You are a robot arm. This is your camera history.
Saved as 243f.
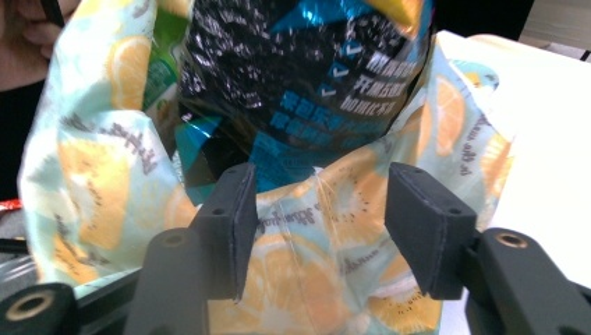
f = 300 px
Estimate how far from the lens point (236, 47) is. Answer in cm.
approx. 11.5 cm
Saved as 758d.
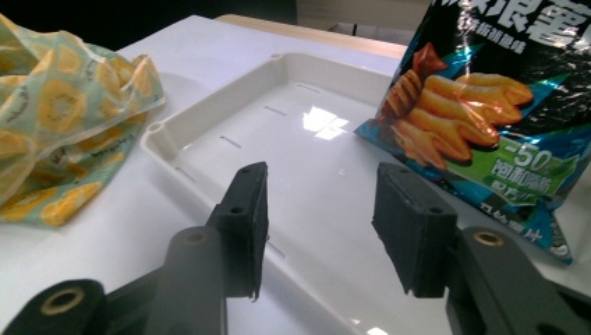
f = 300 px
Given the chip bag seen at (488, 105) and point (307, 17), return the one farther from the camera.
point (307, 17)
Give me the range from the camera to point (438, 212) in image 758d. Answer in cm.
approx. 7.1 cm
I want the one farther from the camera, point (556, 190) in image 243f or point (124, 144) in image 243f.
point (556, 190) in image 243f
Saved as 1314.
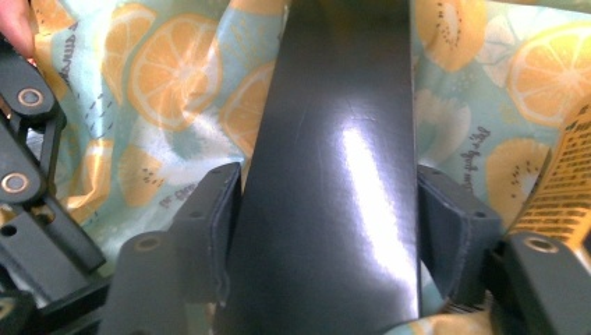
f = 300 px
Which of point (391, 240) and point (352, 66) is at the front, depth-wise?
point (391, 240)
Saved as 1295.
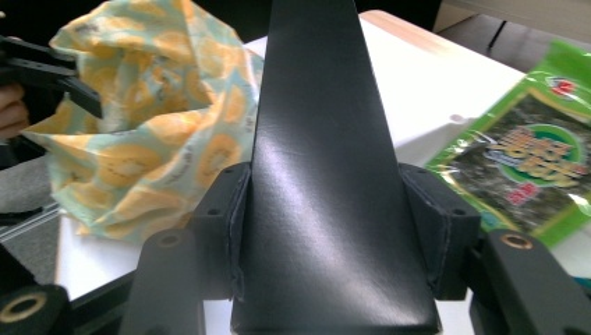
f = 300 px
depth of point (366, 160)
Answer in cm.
approx. 10.0 cm
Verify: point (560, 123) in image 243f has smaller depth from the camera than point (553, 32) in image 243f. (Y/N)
Y
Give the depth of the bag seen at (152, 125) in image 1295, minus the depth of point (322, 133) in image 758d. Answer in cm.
-6.2 cm
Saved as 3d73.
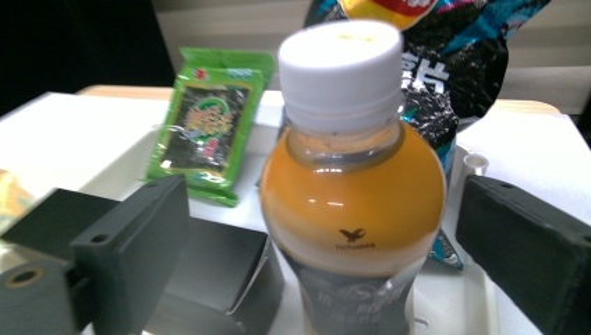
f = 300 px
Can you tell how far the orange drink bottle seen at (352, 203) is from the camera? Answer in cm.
approx. 7.9 cm
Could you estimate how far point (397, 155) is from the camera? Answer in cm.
approx. 8.0 cm
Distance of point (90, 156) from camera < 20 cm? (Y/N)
N
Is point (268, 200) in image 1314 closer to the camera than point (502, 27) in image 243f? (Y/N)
Y
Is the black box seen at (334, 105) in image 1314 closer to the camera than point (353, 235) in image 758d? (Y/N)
Y
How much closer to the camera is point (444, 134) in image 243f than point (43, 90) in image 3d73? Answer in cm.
120.0 cm
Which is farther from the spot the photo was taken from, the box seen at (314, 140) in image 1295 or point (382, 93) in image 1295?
point (382, 93) in image 1295
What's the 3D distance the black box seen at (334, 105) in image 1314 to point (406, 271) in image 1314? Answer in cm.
approx. 5.0 cm
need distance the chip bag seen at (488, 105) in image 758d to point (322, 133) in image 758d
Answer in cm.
approx. 14.9 cm
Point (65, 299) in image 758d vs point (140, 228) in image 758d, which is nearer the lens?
point (65, 299) in image 758d
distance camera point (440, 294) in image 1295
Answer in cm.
approx. 7.4 cm
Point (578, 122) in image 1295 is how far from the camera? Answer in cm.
approx. 21.7 cm
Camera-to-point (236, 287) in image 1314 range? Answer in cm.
approx. 7.3 cm
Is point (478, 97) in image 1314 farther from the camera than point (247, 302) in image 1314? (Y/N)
Y
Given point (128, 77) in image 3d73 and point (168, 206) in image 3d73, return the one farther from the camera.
point (128, 77) in image 3d73
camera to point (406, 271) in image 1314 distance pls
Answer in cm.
approx. 7.0 cm
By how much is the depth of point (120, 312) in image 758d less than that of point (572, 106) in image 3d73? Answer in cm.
123.5 cm
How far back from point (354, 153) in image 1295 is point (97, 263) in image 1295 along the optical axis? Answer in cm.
approx. 17.0 cm
